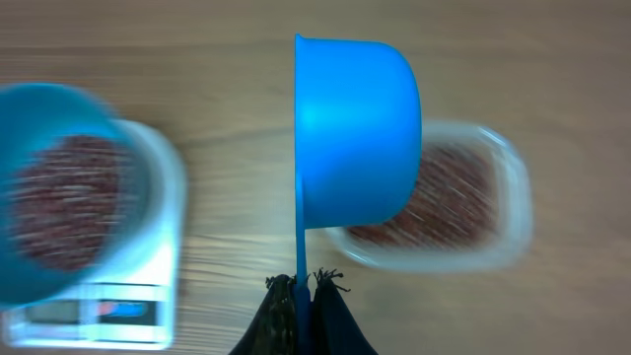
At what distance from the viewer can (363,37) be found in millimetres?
362

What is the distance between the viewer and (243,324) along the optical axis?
1.036 feet

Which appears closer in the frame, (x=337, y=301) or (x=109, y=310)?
(x=337, y=301)

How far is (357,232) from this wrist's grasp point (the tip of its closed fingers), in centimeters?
23.7

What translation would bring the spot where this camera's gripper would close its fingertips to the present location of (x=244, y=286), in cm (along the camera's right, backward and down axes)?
(-6.9, -22.7, 7.7)

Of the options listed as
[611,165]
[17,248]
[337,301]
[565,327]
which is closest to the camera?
[337,301]

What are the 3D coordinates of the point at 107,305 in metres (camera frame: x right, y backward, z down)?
(-0.196, -0.303, 0.124)

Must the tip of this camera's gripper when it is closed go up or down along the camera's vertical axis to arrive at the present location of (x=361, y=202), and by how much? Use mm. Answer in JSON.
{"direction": "up", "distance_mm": 26}

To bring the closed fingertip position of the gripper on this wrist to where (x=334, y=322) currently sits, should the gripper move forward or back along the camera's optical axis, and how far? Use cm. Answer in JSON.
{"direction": "back", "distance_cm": 3.0}

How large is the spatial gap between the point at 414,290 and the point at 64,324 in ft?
1.119

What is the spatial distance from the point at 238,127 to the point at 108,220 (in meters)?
0.151

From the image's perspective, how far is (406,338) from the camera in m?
0.311

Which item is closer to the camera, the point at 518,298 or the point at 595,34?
the point at 518,298

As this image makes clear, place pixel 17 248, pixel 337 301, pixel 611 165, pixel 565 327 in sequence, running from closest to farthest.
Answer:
pixel 337 301 < pixel 17 248 < pixel 565 327 < pixel 611 165

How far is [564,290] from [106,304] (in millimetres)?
447

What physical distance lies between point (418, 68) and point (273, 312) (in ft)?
1.136

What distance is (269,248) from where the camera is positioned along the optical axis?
327 millimetres

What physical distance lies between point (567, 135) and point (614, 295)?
0.165m

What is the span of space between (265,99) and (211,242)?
6.42 inches

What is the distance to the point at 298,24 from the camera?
36.6 centimetres

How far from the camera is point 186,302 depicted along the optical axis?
0.320 metres

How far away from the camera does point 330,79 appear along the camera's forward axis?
97 millimetres

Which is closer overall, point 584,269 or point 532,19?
point 584,269

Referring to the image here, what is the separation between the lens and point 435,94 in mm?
349

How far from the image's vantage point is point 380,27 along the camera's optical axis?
0.363 m

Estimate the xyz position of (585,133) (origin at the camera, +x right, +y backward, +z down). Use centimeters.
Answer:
(29.2, -33.9, -4.5)

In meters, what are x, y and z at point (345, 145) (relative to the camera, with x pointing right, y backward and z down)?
(0.010, -0.094, -0.009)
